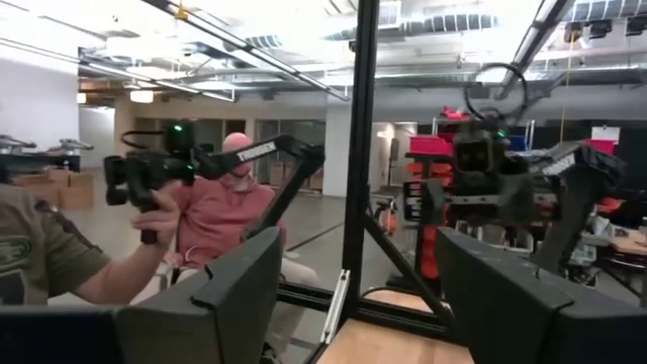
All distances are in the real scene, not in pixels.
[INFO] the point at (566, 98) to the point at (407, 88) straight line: 2.05 metres.
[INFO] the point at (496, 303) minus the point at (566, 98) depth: -4.12 metres.
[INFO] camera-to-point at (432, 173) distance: 2.50 metres.
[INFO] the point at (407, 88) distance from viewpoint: 4.92 metres.
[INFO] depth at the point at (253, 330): 0.08 metres.
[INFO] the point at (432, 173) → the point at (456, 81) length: 2.92 metres.
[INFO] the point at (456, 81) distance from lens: 4.78 metres.
